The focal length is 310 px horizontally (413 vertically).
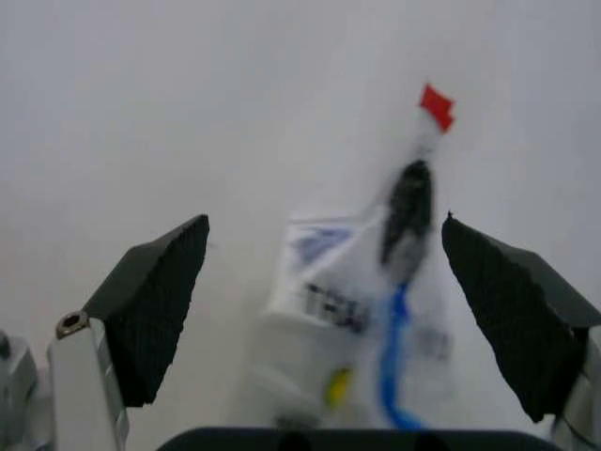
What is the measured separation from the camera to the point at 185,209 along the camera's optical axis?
0.37 m

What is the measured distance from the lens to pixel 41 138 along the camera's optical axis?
1.014 feet

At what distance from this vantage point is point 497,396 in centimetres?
49.5

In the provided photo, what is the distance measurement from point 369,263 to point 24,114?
39.8 cm

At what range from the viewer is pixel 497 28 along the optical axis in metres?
0.41

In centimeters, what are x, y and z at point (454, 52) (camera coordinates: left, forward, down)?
(-20.8, 40.6, -17.6)

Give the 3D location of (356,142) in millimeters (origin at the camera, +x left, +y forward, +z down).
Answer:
(-76, 401, -84)

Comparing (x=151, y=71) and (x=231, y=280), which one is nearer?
(x=151, y=71)

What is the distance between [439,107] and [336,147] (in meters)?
0.15

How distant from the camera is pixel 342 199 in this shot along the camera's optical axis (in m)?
0.41

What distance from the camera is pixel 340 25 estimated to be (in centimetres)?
35.9

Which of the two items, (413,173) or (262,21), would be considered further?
(413,173)

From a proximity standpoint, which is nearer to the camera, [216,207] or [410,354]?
[216,207]

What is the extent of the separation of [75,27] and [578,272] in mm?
833

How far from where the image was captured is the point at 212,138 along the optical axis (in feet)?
1.16

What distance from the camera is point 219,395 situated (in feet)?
1.25

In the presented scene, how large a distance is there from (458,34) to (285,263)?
322 millimetres

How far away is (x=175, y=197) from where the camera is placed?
14.12 inches

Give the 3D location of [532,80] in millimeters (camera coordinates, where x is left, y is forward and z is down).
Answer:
(-348, 450, -164)

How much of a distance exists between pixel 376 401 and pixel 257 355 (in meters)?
0.19

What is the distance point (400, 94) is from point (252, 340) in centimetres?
30.6
